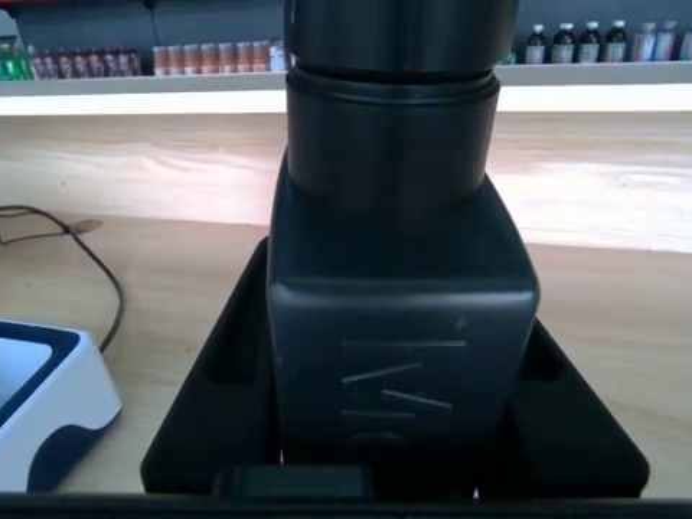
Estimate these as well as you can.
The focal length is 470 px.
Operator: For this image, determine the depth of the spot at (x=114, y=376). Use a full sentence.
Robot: The spot at (x=114, y=376) is at a depth of 34.2cm.
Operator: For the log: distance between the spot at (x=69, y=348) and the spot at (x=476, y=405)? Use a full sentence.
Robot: The actual distance between the spot at (x=69, y=348) and the spot at (x=476, y=405) is close to 26.7cm.
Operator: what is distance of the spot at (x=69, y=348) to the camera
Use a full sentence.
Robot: From where the picture was taken, the spot at (x=69, y=348) is about 26.7cm away.
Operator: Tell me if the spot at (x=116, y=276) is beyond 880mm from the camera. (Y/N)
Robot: N
